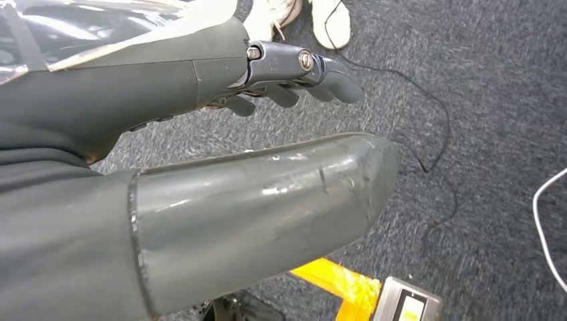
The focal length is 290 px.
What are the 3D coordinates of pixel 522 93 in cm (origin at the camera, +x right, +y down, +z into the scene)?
(65.0, -19.0, 77.9)

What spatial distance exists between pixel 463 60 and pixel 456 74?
0.051 meters

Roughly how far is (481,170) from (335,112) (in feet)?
1.331

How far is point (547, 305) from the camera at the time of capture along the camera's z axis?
64.4 cm

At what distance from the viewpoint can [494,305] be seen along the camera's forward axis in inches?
25.77

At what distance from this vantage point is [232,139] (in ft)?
2.757

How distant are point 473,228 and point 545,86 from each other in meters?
0.448

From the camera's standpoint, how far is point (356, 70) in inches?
33.56

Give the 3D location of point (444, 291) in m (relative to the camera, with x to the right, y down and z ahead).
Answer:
(0.379, 0.301, 0.674)

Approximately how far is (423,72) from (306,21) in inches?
15.33

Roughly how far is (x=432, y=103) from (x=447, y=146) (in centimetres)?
12.6

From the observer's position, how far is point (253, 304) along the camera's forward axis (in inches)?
25.89

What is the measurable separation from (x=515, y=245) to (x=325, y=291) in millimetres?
469

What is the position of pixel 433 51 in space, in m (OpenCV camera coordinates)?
(0.438, -0.326, 0.839)

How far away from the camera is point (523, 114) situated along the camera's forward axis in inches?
30.10

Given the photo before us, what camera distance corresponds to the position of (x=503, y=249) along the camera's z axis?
2.249 ft

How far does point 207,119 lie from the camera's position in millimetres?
867

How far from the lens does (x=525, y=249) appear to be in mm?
680
